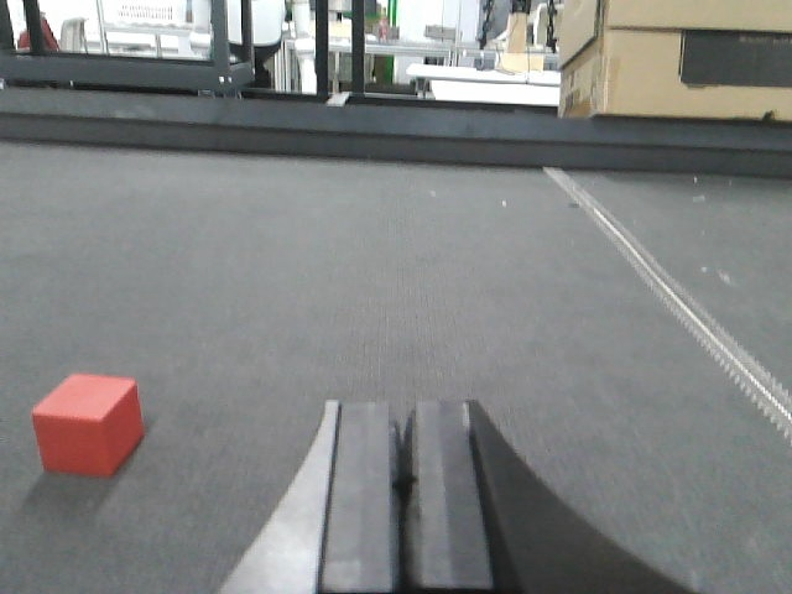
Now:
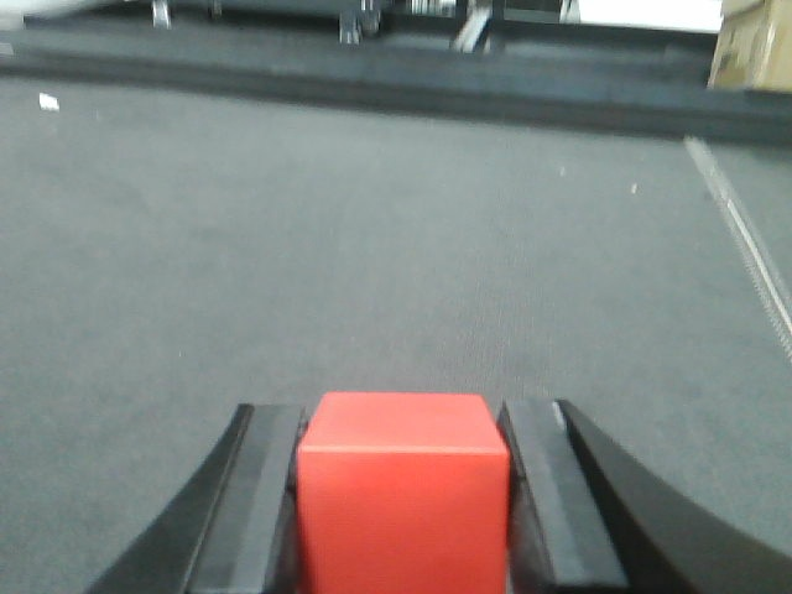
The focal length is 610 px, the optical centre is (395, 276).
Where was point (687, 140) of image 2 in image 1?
[546, 169]
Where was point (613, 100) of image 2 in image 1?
[473, 134]
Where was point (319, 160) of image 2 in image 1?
[170, 192]
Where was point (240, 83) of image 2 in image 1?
[79, 131]
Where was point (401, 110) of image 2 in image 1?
[263, 153]
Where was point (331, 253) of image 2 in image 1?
[180, 269]
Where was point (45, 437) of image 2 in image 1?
out of view
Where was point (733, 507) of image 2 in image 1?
[665, 463]
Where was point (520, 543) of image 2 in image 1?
on the gripper
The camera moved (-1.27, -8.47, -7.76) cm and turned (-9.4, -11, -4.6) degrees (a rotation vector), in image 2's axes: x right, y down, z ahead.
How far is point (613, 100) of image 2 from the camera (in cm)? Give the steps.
In image 1: (473, 134)
Lens distortion: small
With the camera's turn undone = (473, 134) rotated by (9.4, 11, 4.6) degrees = (622, 26)
Disparity in y = 26 - 100 = -74 px
Pixels from centre = 26 - 276 = -250 px
Depth = (focal length · move down - pixels from centre · move ahead) / disparity = (610 · (-8.47) - (-250) · (-7.76)) / (-74) = (-5166.7 - 1940) / (-74) = -7106.7 / (-74) = 96.0 cm
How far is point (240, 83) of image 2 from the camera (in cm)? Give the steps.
In image 1: (79, 131)
Lens distortion: small
With the camera's turn undone = (79, 131) rotated by (9.4, 11, 4.6) degrees = (219, 15)
Disparity in y = 15 - 83 = -68 px
Pixels from centre = 15 - 276 = -261 px
Depth = (focal length · move down - pixels from centre · move ahead) / disparity = (610 · (-8.47) - (-261) · (-7.76)) / (-68) = (-5166.7 - 2025.36) / (-68) = -7192.06 / (-68) = 105.8 cm
